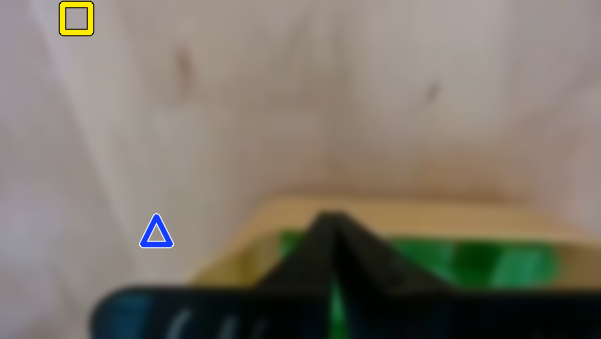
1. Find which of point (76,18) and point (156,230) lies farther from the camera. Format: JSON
{"estimate": "point (156,230)"}
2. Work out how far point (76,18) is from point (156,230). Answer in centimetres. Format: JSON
{"estimate_cm": 11.7}
